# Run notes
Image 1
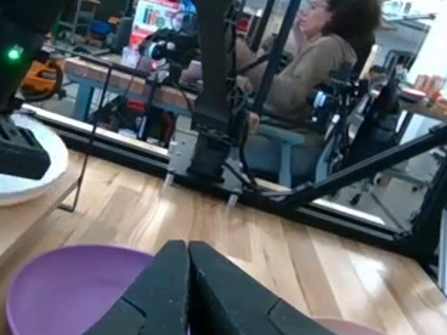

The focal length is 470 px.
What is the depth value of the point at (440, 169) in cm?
76.9
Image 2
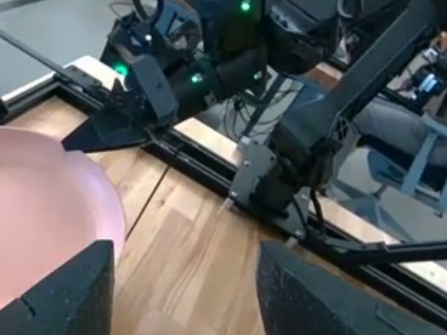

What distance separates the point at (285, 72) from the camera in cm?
47.1
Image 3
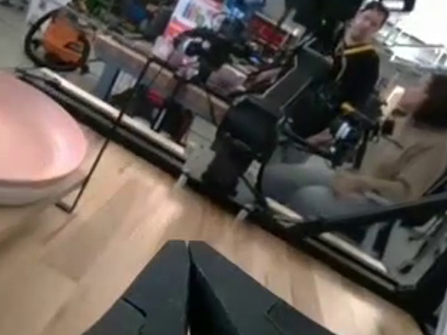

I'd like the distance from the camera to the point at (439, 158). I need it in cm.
206.2
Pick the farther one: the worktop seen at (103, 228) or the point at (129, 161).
point at (129, 161)
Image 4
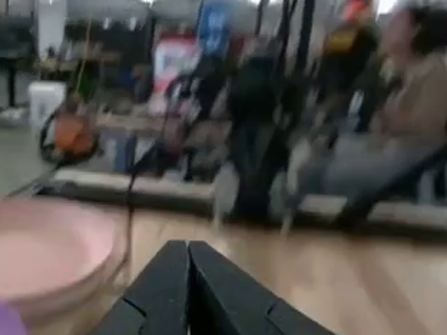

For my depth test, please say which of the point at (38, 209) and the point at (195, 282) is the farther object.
point at (38, 209)
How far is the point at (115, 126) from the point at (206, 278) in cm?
170.7
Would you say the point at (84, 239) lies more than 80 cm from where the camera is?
no
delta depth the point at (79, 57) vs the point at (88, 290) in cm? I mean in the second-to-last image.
373.1
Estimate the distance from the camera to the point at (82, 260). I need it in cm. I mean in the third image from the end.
8.6
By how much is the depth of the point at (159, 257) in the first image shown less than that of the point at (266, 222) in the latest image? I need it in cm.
68.2
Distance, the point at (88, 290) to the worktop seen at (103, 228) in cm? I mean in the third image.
11.1
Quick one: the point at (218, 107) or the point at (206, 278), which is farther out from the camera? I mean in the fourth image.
point at (218, 107)
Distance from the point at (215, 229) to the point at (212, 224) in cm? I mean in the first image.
2.1
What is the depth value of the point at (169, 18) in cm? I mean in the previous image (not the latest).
210.5
